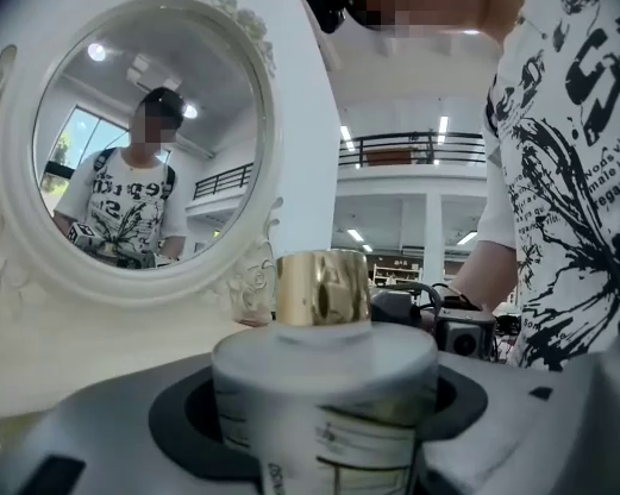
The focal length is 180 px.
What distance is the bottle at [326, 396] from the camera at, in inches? 1.9 inches.
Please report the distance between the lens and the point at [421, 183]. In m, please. Somewhere near 2.452 meters.
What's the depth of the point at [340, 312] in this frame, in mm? Its depth is about 75 millimeters.
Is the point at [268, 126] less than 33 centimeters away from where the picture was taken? No.
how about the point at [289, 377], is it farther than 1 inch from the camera Yes.
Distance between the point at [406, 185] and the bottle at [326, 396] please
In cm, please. Just about 311.3 centimeters.
